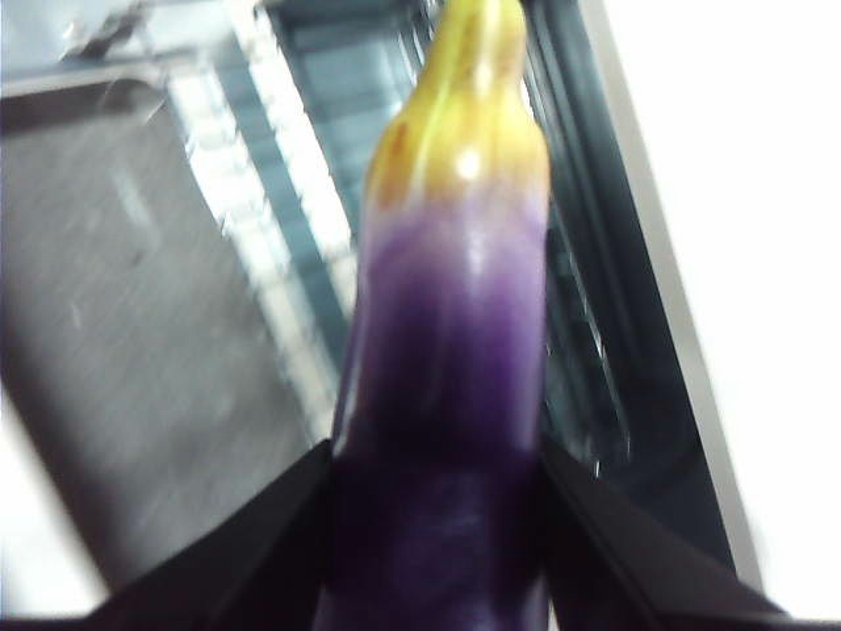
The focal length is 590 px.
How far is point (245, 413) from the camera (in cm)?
26.8
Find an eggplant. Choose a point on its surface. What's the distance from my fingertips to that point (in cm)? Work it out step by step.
Where the fingertips would meet: at (435, 455), depth ≈ 12.3 cm
Eggplant: at (434, 552), depth ≈ 8.9 cm
Ahead = object depth - fingertip depth = 8.9 - 12.3 = -3.4 cm
Right of the fingertips ≈ 0.0 cm
Down from the fingertips ≈ 0.6 cm
Straight-line distance = sqrt(ahead^2 + right^2 + down^2) = sqrt((-3.4)^2 + 0.0^2 + 0.6^2) = 3.5 cm
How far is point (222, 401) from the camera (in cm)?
26.3
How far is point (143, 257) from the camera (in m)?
0.246
